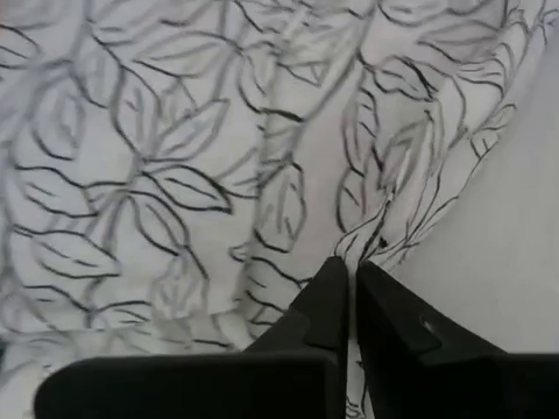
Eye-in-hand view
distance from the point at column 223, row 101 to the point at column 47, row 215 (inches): 4.1
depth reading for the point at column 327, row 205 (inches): 7.6
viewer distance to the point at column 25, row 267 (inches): 7.7
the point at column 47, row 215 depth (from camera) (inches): 7.8
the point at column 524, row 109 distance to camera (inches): 7.5
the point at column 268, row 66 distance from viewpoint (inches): 8.0
